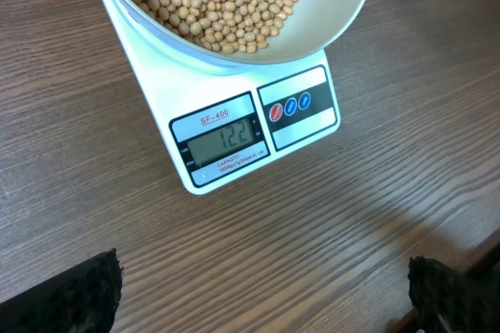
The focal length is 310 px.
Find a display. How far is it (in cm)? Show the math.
Pixel: (215, 145)
Opposite edges: (192, 154), (251, 130)
Span in the image = sqrt((251 - 192)**2 + (154 - 130)**2) = 64 px
Actual span ~ 5.0 cm
Depth = focal length * actual span / span in the image = 310 * 5.0 / 64 = 24.2 cm
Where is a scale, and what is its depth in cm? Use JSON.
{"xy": [240, 113], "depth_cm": 24.4}
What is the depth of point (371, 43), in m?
0.317
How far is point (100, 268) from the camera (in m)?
0.085
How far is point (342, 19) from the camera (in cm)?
18.6
